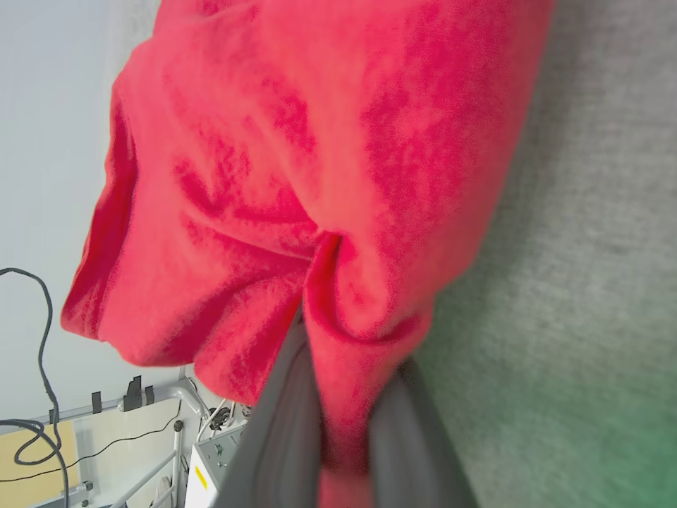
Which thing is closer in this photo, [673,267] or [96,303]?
[673,267]

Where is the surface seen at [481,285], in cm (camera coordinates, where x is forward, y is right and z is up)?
(8.3, 3.4, -0.8)

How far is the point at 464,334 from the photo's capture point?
0.088 meters

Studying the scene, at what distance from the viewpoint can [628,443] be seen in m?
0.065

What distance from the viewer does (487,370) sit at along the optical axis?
8.5 cm

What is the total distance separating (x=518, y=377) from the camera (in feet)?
0.261

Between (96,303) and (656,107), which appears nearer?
(656,107)

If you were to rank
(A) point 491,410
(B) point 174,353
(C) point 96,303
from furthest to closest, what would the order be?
(C) point 96,303 > (B) point 174,353 > (A) point 491,410

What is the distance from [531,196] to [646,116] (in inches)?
0.90

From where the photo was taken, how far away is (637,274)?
0.199ft

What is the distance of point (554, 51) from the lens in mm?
66

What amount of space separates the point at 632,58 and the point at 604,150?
0.016 m

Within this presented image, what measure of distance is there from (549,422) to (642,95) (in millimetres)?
68

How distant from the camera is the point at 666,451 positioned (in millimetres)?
61

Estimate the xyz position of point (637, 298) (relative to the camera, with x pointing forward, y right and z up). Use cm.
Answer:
(6.1, 5.5, -0.8)

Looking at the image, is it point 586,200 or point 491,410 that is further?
point 491,410

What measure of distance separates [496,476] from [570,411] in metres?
0.030

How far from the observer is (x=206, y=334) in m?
0.125

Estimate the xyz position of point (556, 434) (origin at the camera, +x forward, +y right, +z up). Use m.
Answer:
(0.075, 0.049, -0.040)

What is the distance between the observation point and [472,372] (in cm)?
8.8

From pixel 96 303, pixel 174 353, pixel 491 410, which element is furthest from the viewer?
pixel 96 303
